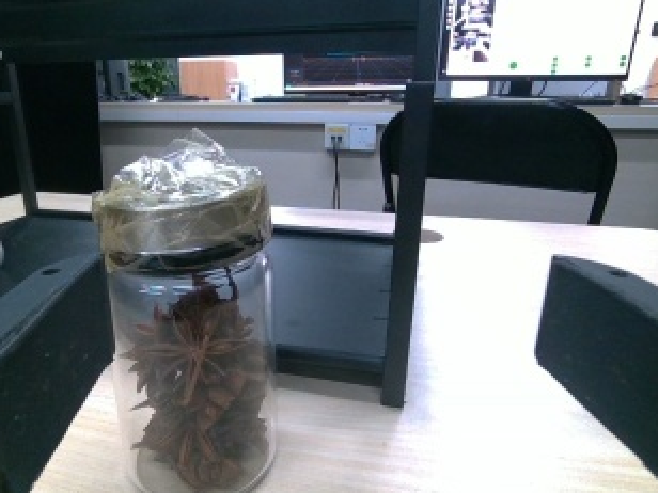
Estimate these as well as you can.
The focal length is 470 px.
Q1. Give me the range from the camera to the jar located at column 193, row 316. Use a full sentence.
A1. Measured from the camera, the jar located at column 193, row 316 is 14.9cm away.

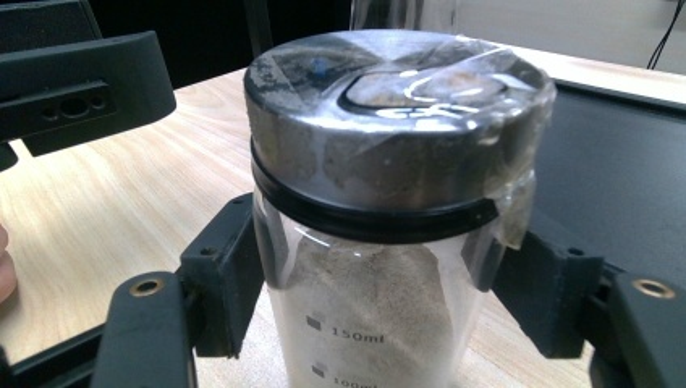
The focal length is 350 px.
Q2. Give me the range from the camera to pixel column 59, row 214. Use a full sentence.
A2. Measured from the camera, pixel column 59, row 214 is 20.4cm away.

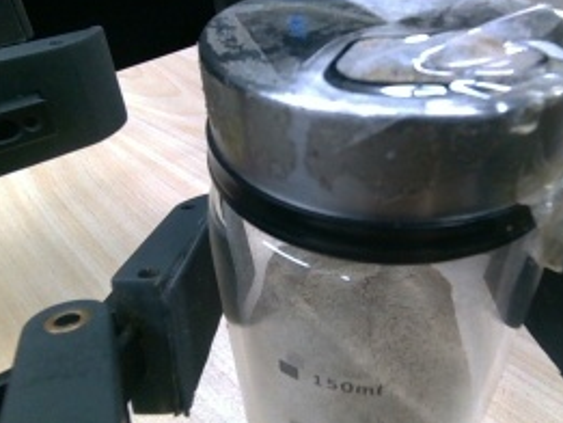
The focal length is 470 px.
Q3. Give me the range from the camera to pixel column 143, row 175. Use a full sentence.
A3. Measured from the camera, pixel column 143, row 175 is 25.7cm away.

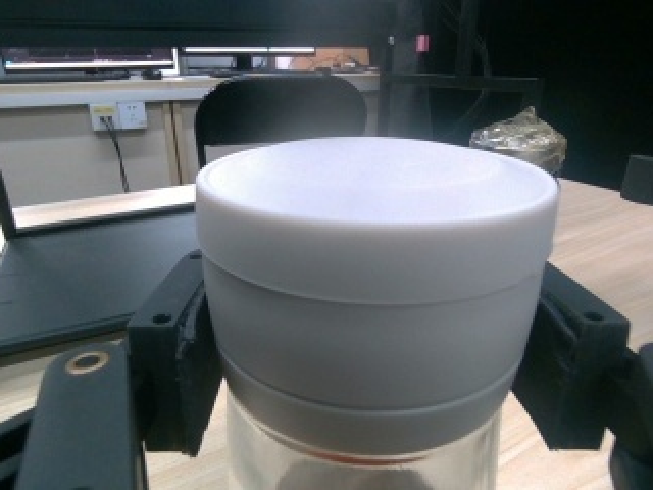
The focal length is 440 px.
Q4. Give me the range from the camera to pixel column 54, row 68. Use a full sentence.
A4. Measured from the camera, pixel column 54, row 68 is 164.2cm away.

